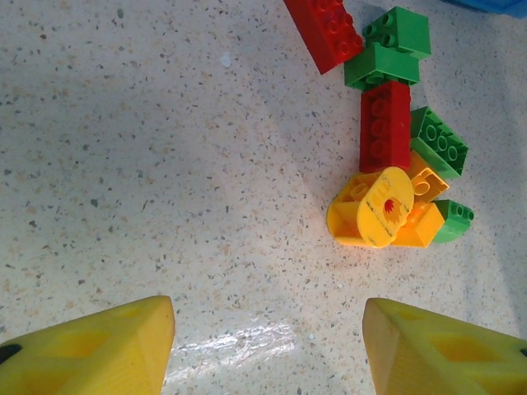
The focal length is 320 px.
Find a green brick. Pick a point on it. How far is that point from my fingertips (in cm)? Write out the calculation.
Where the fingertips would meet: at (267, 314), depth ≈ 9.3 cm
Green brick: at (401, 29), depth ≈ 23.9 cm
Ahead = object depth − fingertip depth = 23.9 − 9.3 = 14.6 cm
Right of the fingertips ≈ 10.3 cm
Down from the fingertips ≈ -16.1 cm
Straight-line distance = √(ahead² + right² + down²) = √(14.6² + 10.3² + (-16.1)²) = 24.1 cm
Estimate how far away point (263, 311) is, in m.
0.205
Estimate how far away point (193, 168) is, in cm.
18.9
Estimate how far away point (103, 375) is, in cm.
5.6
